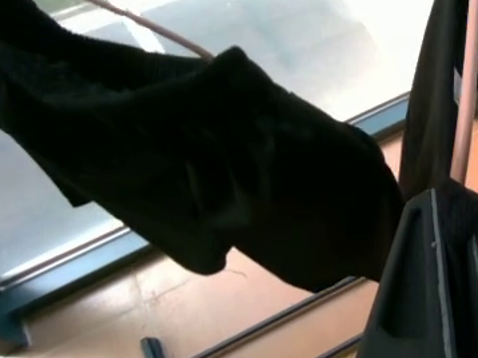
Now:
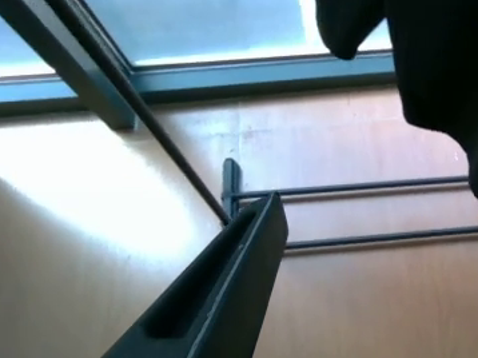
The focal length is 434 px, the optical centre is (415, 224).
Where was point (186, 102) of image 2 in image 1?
[78, 291]
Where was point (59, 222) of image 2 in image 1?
out of view
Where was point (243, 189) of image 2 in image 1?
out of view
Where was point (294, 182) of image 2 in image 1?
[221, 334]
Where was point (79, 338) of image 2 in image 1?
out of view
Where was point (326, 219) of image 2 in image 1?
out of view
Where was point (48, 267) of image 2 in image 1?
out of view
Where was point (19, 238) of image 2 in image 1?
out of view
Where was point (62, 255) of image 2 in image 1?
out of view
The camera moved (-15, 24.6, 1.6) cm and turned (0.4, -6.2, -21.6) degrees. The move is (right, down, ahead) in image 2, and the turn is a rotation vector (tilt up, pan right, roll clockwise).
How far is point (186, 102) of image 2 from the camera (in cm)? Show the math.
Same point in image 1: (78, 291)
Lens distortion: small
With the camera's turn undone = (78, 291) rotated by (-0.4, 6.2, 21.6) degrees = (145, 178)
Parallax in y = 178 - 102 = 76 px
Pixels from centre = 178 - 224 = -46 px
Depth = (focal length · move down - pixels from centre · move ahead) / parallax = (434 · 24.6 - (-46) · 1.6) / 76 = (10676.4 - (-73.6)) / 76 = 10750 / 76 = 141.4 cm
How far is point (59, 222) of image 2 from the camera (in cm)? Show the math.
Same point in image 1: out of view, so can't triangulate
Depth by eye ≈ 120.7 cm
